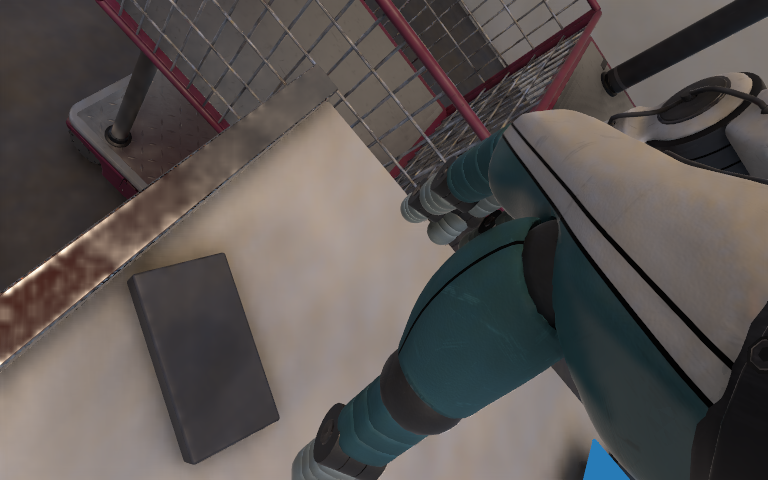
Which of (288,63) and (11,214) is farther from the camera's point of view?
(11,214)

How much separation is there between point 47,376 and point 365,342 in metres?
0.219

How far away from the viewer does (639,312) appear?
0.201 feet

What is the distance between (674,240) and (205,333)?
0.291 m

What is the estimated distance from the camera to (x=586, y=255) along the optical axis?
73 mm

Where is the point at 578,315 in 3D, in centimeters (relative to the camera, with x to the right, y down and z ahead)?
(2.9, 1.1, 7.1)

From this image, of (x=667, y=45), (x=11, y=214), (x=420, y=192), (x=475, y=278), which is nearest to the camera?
(x=475, y=278)

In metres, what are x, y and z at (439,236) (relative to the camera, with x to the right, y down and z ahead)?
(0.026, -0.002, 0.219)

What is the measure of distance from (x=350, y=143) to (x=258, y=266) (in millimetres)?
156

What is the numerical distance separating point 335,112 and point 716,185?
407 millimetres

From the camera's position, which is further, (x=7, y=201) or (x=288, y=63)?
(x=7, y=201)

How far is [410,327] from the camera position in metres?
0.106

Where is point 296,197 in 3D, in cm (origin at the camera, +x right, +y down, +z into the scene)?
(-7.3, -3.5, 39.7)

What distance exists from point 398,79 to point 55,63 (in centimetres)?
80.8

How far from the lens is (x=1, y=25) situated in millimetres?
1068

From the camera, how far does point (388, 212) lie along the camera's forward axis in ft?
1.492

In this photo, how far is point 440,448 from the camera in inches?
16.42

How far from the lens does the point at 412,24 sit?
1.992 meters

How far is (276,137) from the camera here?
377mm

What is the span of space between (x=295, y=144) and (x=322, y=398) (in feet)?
0.693

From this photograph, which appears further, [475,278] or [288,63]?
[288,63]

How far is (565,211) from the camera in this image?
0.085 metres

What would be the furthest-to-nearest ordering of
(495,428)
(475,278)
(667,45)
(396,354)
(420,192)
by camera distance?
(667,45) → (495,428) → (420,192) → (396,354) → (475,278)
